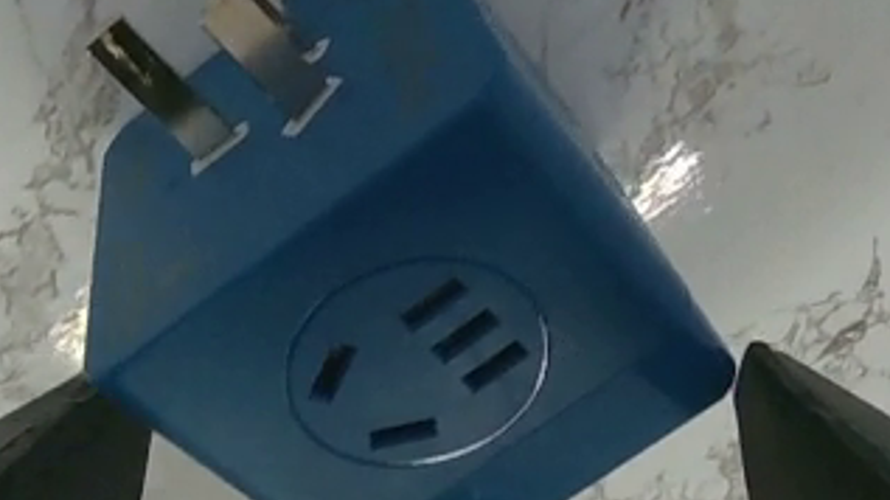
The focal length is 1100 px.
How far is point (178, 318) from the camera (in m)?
0.12
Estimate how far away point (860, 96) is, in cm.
19.5
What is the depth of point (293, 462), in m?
0.13
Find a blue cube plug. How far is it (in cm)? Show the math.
Pixel: (383, 296)
Edge pixels: (130, 406), (560, 115)
Apparent span = √((560 - 130)² + (406 - 115)²) = 519 px
True span ≈ 5.6 cm
Distance = focal length · true span / apparent span = 1100 · 5.6 / 519 = 11.9 cm
